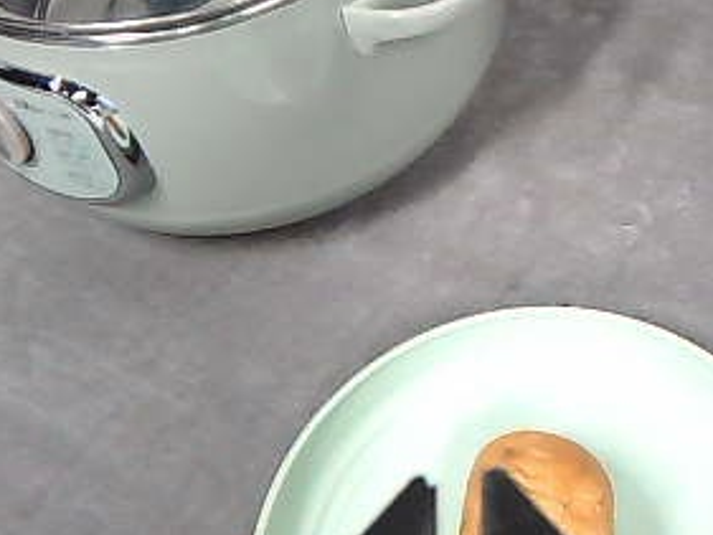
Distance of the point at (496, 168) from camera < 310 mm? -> nope
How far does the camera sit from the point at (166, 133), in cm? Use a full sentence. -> Measured from the camera, the point at (166, 133) is 44.1 cm away.
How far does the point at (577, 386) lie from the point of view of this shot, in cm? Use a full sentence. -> The z-distance from the camera to the point at (577, 386) is 43.5 cm.
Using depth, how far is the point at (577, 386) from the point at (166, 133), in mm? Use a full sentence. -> Between the point at (577, 386) and the point at (166, 133), the distance is 184 mm.
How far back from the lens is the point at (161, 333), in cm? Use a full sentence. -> The point at (161, 333) lies at roughly 50.3 cm from the camera.
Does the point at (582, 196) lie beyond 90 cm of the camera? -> nope
